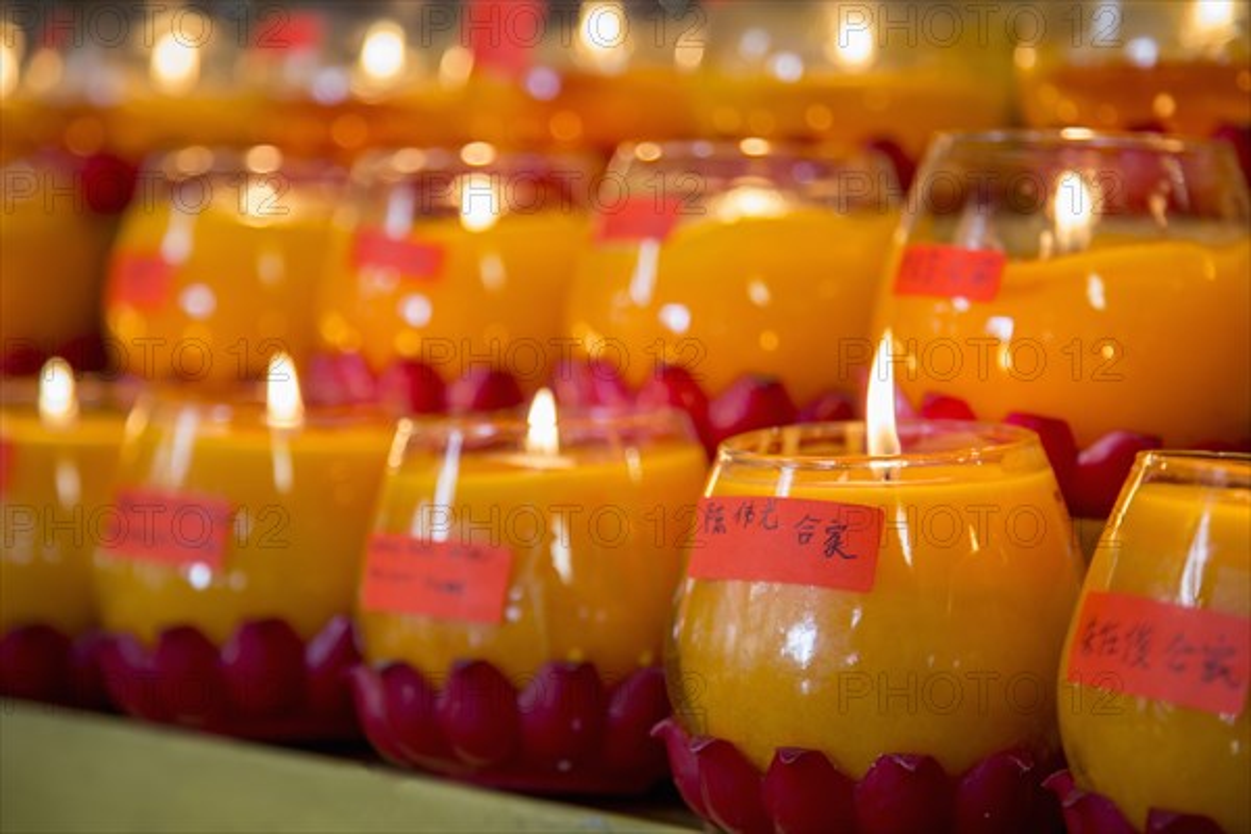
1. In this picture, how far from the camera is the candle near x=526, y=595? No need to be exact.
0.83 metres.
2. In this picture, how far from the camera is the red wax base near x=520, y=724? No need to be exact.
0.83 metres.
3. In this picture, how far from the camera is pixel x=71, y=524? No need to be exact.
1.03 metres.
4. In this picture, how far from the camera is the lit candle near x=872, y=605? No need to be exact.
0.72 metres.
